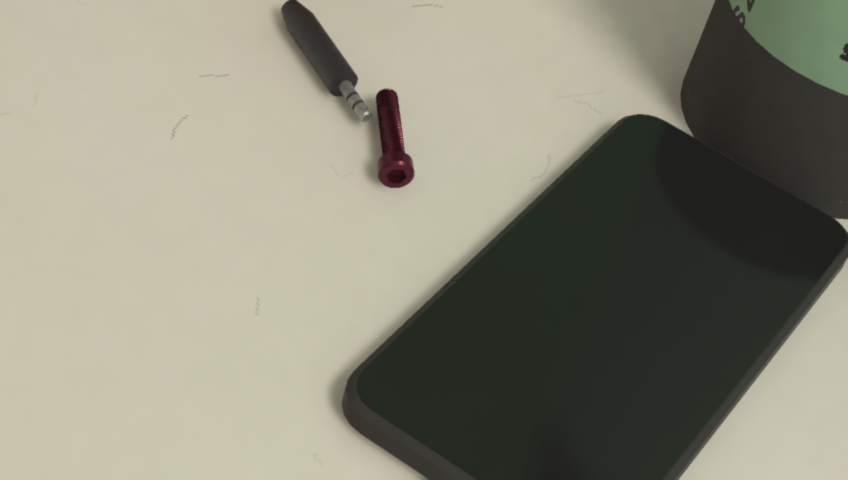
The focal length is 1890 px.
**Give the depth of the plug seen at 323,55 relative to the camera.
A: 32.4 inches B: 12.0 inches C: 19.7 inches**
C

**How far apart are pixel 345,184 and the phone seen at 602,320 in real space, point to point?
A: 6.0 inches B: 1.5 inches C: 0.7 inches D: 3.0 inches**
D

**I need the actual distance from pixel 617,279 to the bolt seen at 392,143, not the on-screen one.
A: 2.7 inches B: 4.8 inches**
A

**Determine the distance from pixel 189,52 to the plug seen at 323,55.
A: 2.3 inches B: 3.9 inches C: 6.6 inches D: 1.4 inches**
D

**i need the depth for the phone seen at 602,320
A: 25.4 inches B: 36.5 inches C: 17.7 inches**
C

